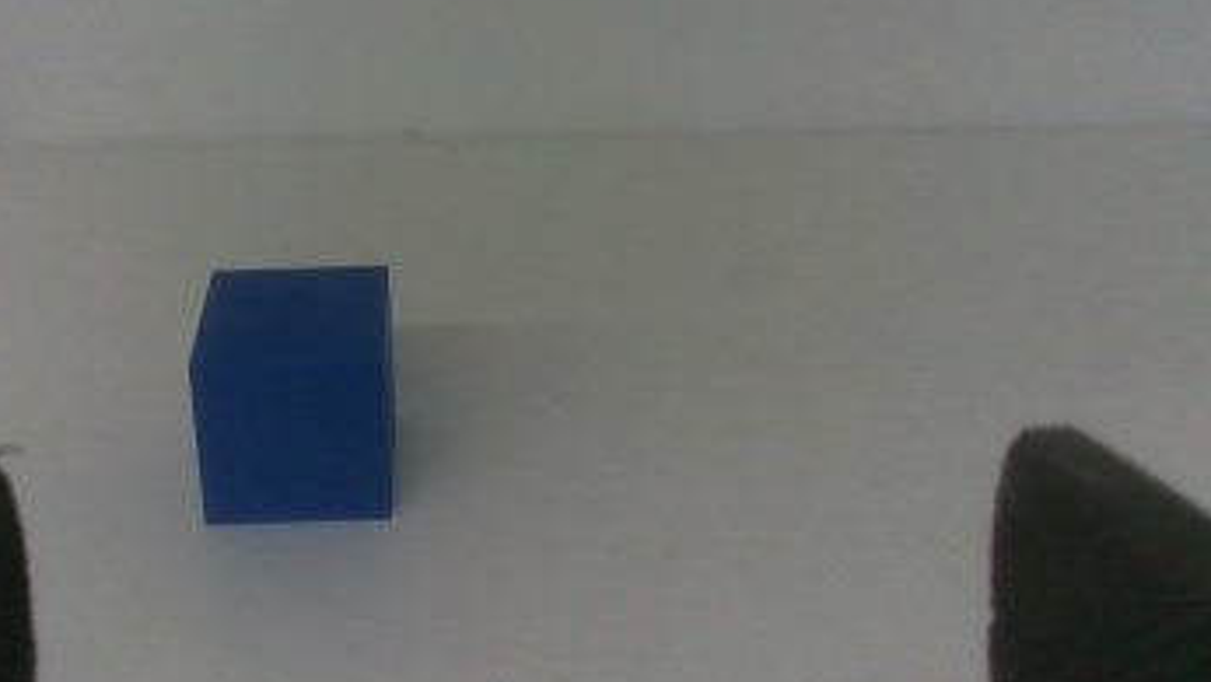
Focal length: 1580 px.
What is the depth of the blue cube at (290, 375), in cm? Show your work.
True span ≈ 6.8 cm
Endpoints: (289, 271), (293, 520)
Span in pixels = √((293 - 289)² + (520 - 271)²) = 249 px
Depth = focal length × true span / span in pixels = 1580 × 6.8 / 249 = 43.1 cm
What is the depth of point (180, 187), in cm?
61.3
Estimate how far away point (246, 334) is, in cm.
41.7
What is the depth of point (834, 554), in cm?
41.1
